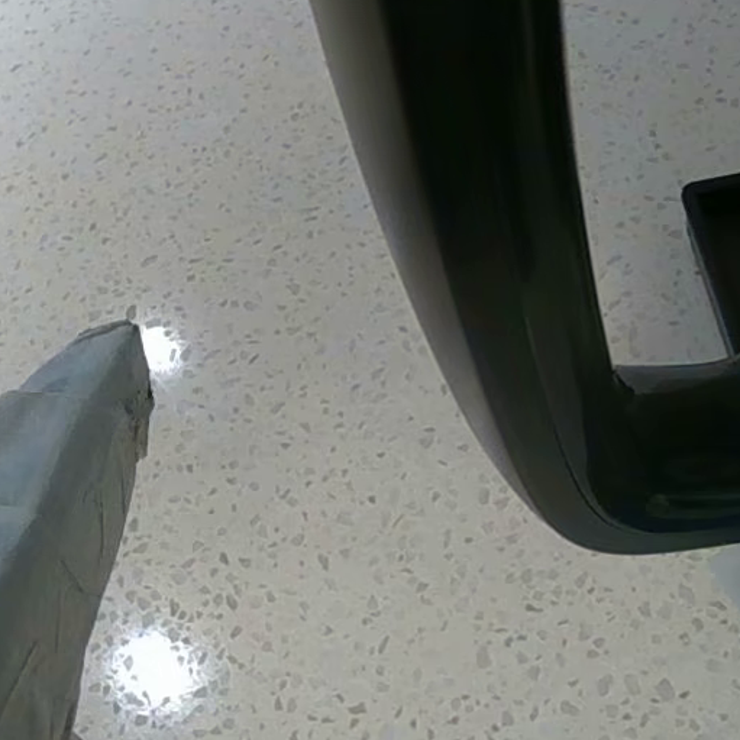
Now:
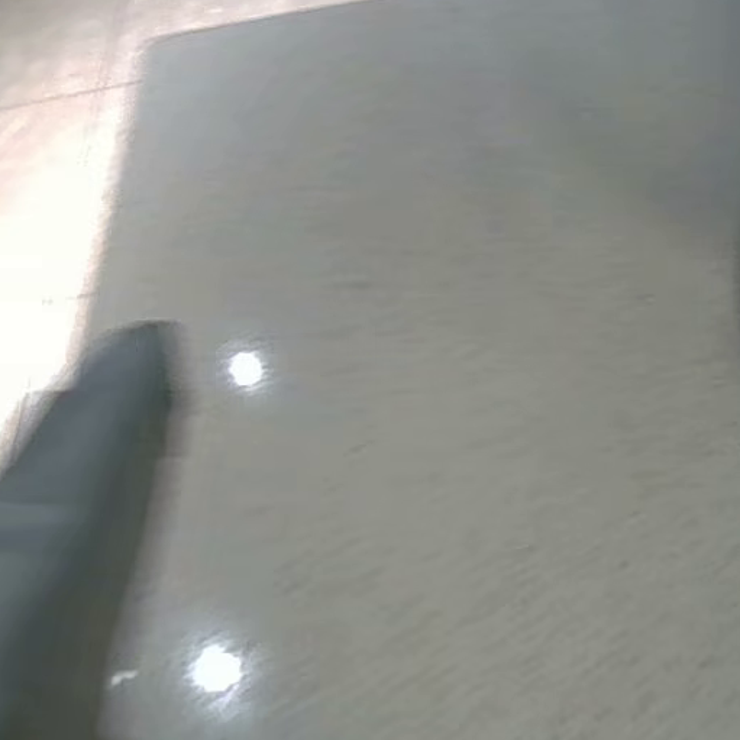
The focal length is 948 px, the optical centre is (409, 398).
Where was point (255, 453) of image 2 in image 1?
out of view
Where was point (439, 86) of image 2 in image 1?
[245, 24]
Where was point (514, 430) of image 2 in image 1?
[350, 518]
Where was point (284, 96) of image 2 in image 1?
[45, 52]
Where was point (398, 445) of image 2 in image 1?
[188, 549]
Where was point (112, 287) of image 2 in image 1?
out of view
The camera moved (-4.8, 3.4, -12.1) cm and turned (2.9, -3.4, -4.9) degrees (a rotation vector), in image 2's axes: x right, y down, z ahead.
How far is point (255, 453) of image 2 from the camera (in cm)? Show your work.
Match in image 1: out of view, so can't triangulate
Depth ≈ 41.1 cm
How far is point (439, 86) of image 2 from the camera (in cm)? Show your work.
Match in image 1: (245, 24)
Lens distortion: small
With the camera's turn undone = (245, 24) rotated by (-2.9, 3.4, 4.9) degrees = (334, 71)
Disparity in x = 334 − 439 = -105 px
Pixels from centre = 334 − 409 = -75 px
Depth = (focal length × move right − pixels from centre × move ahead) / disparity = (948 × (-4.8) − (-75) × (-12.1)) / (-105) = (-4550.4 − 907.5) / (-105) = -5457.9 / (-105) = 52.0 cm
